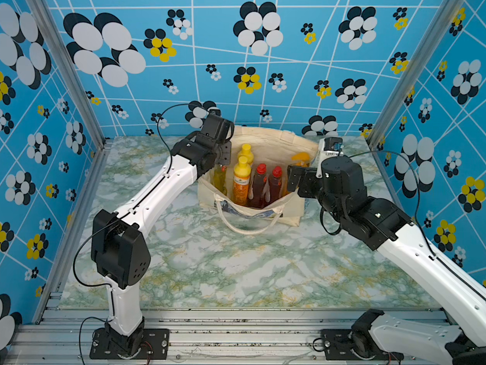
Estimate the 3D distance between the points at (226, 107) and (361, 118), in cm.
56.2
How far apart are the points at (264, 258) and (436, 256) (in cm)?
52.2
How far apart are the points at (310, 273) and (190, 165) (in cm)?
56.0
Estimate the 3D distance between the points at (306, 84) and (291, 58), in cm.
13.2
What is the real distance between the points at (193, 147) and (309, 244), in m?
0.564
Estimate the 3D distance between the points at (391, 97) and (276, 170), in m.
0.595
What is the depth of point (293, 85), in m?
1.075
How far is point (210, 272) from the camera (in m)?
0.879
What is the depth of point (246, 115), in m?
1.180
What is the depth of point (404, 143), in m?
1.075
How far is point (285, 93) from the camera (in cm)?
109.3
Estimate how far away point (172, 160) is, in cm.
58.2
